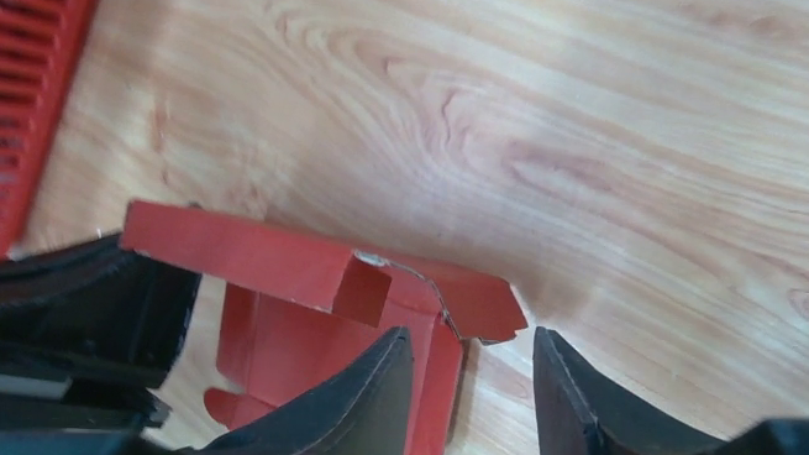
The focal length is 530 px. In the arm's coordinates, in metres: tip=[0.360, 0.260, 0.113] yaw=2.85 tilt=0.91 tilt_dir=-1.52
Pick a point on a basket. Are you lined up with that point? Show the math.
Basket: pixel (20, 21)
Going straight down, the gripper lands at: (547, 309)
Error right in the picture ≈ -0.312 m
Error up in the picture ≈ 0.169 m
Picture right, in the arm's axes = (cos(yaw), sin(yaw)) = (cos(2.85), sin(2.85)) = (-0.958, 0.287)
Picture up, in the arm's axes = (-sin(yaw), cos(yaw)) = (-0.287, -0.958)
Move = error right × picture right + error up × picture up = -0.312 × (-0.958, 0.287) + 0.169 × (-0.287, -0.958) = (0.250, -0.251) m
New position = tip + move = (0.360, 0.260) + (0.250, -0.251) = (0.610, 0.009) m
Distance to move = √(0.250² + (-0.251)²) = 0.354 m
Lined up (within 0.02 m)? 0.354 ≥ 0.02, so no
